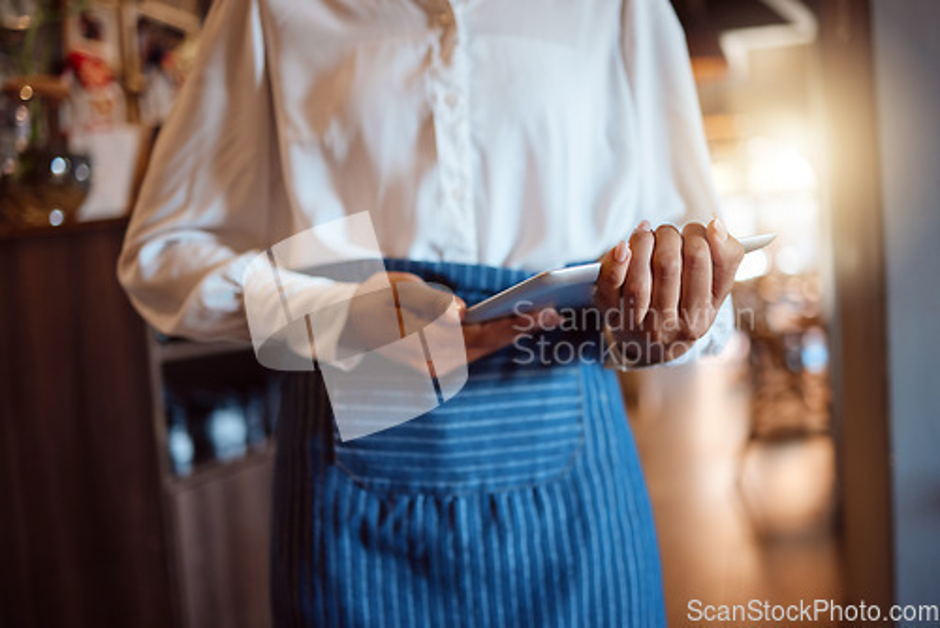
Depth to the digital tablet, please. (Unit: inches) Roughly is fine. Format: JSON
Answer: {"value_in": 30}
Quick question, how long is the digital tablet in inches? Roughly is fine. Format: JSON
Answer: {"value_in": 9}
